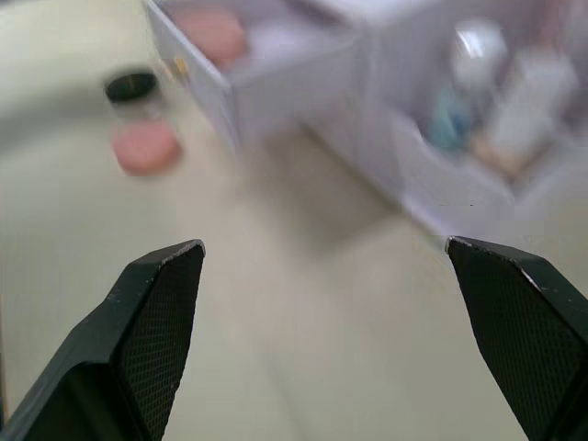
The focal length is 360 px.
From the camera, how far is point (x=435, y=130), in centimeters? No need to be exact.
23 centimeters
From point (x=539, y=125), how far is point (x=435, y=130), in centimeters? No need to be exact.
6 centimeters
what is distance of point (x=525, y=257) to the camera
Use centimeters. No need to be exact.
7 centimeters
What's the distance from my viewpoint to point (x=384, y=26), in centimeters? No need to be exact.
20 centimeters
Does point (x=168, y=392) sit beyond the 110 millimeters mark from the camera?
No
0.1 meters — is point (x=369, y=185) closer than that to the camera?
No
